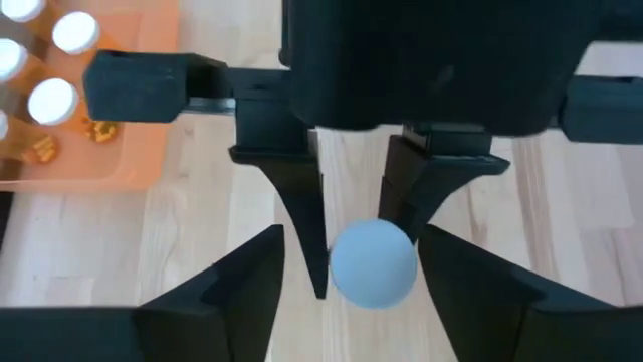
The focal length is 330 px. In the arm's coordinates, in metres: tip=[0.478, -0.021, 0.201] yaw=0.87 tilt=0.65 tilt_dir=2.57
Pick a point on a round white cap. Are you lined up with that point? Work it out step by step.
Round white cap: at (374, 259)
Where the gripper would land if it went straight down: (354, 240)
Gap right in the picture ≈ 0.006 m
Gap up in the picture ≈ -0.007 m
Picture right, in the arm's axes = (cos(yaw), sin(yaw)) = (cos(0.87), sin(0.87)) = (0.645, 0.764)
Picture up, in the arm's axes = (-sin(yaw), cos(yaw)) = (-0.764, 0.645)
Move = gap right * picture right + gap up * picture up = 0.006 * (0.645, 0.764) + (-0.007) * (-0.764, 0.645) = (0.009, 0.000) m
New position = tip + move = (0.478, -0.021) + (0.009, 0.000) = (0.487, -0.021) m
Distance to move = sqrt(0.009^2 + 0.000^2) = 0.009 m
Lined up (within 0.02 m)? 0.009 < 0.02, so yes
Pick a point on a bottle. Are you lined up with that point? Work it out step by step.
Bottle: at (56, 107)
Where the gripper would land if it went straight down: (354, 240)
Gap right in the picture ≈ -0.276 m
Gap up in the picture ≈ 0.143 m
Picture right, in the arm's axes = (cos(yaw), sin(yaw)) = (cos(0.87), sin(0.87)) = (0.645, 0.764)
Picture up, in the arm's axes = (-sin(yaw), cos(yaw)) = (-0.764, 0.645)
Move = gap right * picture right + gap up * picture up = -0.276 * (0.645, 0.764) + 0.143 * (-0.764, 0.645) = (-0.287, -0.119) m
New position = tip + move = (0.478, -0.021) + (-0.287, -0.119) = (0.191, -0.140) m
Distance to move = sqrt((-0.287)^2 + (-0.119)^2) = 0.311 m
Lined up (within 0.02 m)? 0.311 >= 0.02, so no
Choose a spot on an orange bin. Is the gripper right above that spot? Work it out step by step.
Orange bin: at (133, 160)
Where the gripper would land if it went straight down: (354, 240)
Gap right in the picture ≈ -0.202 m
Gap up in the picture ≈ 0.094 m
Picture right, in the arm's axes = (cos(yaw), sin(yaw)) = (cos(0.87), sin(0.87)) = (0.645, 0.764)
Picture up, in the arm's axes = (-sin(yaw), cos(yaw)) = (-0.764, 0.645)
Move = gap right * picture right + gap up * picture up = -0.202 * (0.645, 0.764) + 0.094 * (-0.764, 0.645) = (-0.202, -0.094) m
New position = tip + move = (0.478, -0.021) + (-0.202, -0.094) = (0.276, -0.115) m
Distance to move = sqrt((-0.202)^2 + (-0.094)^2) = 0.223 m
Lined up (within 0.02 m)? 0.223 >= 0.02, so no
